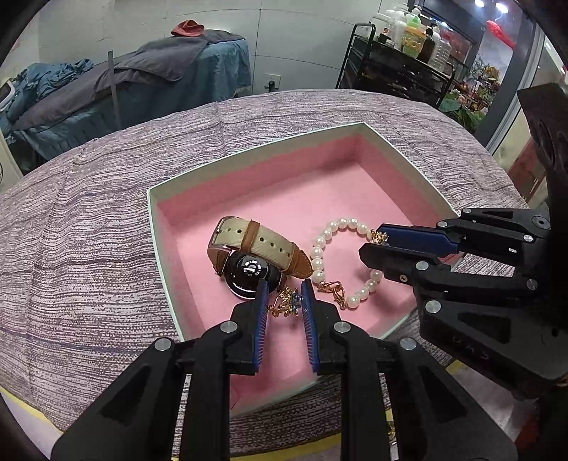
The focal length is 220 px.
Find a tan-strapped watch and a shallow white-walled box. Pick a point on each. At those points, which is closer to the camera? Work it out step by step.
Tan-strapped watch: pixel (233, 234), depth ≈ 10.3 cm
Shallow white-walled box: pixel (294, 184), depth ≈ 19.5 cm
Compare the depths: 10.3 < 19.5
Closer to the camera: tan-strapped watch
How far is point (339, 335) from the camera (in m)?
0.072
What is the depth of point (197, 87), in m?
0.561
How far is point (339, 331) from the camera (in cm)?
7.4
